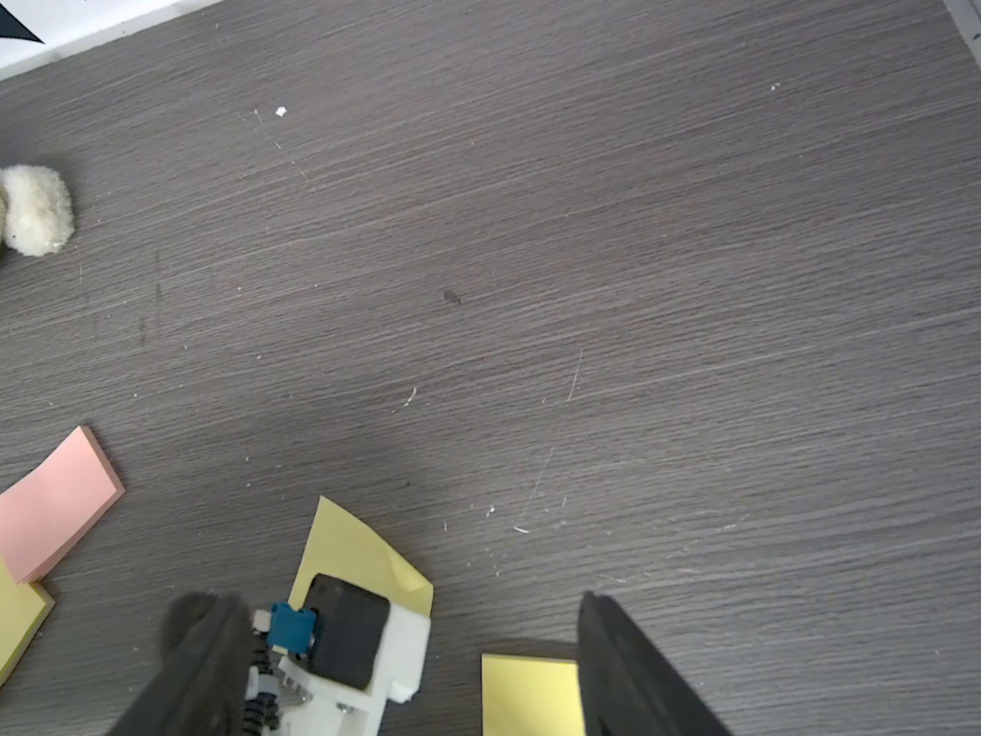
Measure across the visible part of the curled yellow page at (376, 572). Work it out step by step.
Physical size ≈ 7.4 cm
Edges: (304, 550), (432, 590)
Size in pixels = √((432 − 304)² + (590 − 550)²) = 134 px
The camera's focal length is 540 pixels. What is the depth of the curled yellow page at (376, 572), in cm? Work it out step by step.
Depth = focal length × physical size / size in pixels = 540 × 7.4 / 134 = 29.8 cm
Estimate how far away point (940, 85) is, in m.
0.290
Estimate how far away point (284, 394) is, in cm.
33.0
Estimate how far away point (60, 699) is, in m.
0.317
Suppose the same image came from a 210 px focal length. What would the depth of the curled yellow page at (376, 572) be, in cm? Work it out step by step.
Depth = focal length × physical size / size in pixels = 210 × 7.4 / 134 = 11.6 cm
